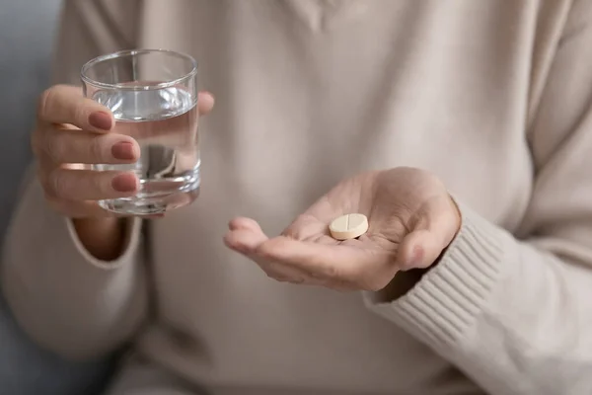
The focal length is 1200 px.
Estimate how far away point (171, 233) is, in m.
0.870
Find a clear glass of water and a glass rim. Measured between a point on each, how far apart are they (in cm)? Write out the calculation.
Clear glass of water: at (152, 124), depth: about 72.8 cm
Glass rim: at (134, 53), depth: about 81.7 cm
Gap in the image plane: about 5.8 cm
Depth gap = 81.7 - 72.8 = 8.9 cm
Total distance = sqrt(gap in the image plane^2 + depth gap^2) = sqrt(5.8^2 + 8.9^2) = 10.6 cm
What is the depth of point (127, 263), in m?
0.872
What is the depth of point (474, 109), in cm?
83.3
